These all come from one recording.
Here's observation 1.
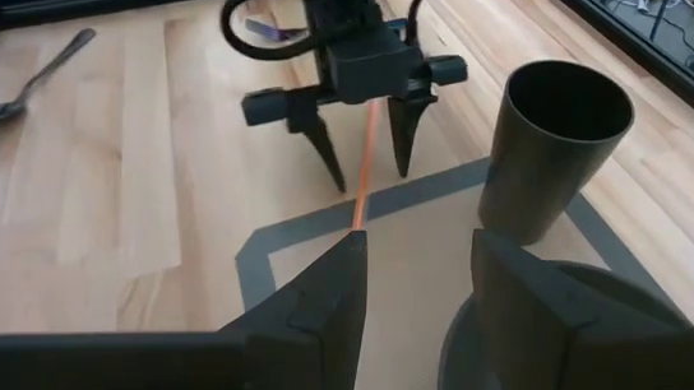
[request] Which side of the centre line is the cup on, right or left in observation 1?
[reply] right
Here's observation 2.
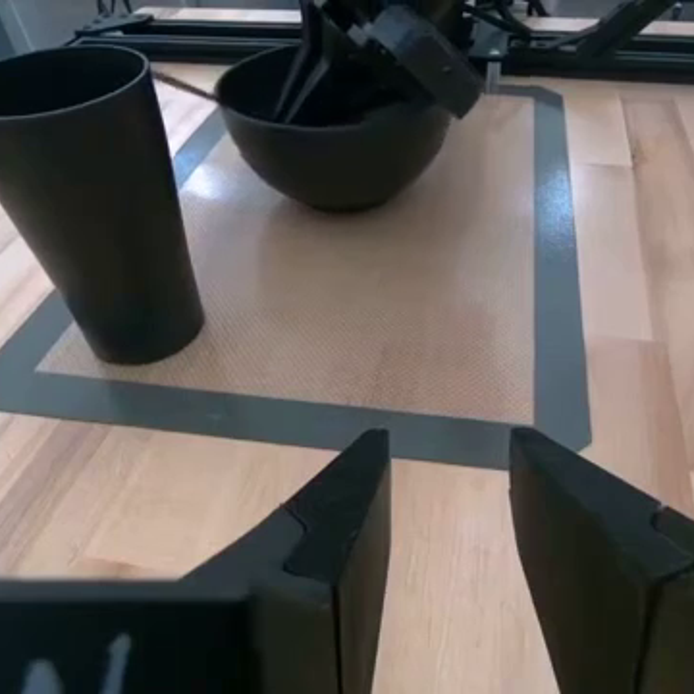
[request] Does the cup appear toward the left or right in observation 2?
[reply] left
